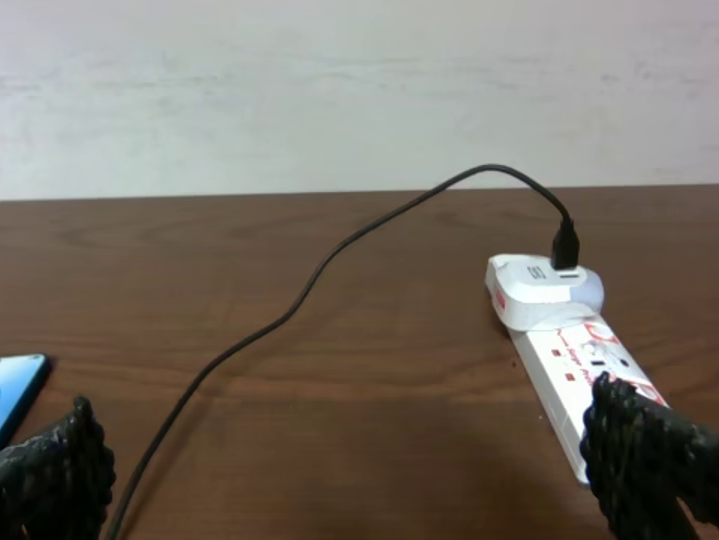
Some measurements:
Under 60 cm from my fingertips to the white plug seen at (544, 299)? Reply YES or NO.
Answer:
YES
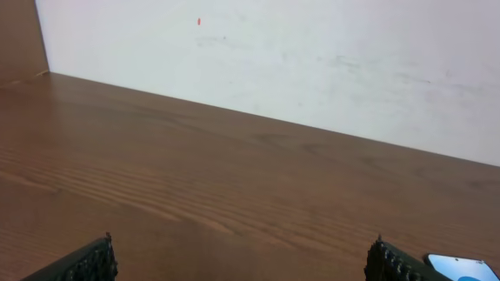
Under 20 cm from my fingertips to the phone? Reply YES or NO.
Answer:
NO
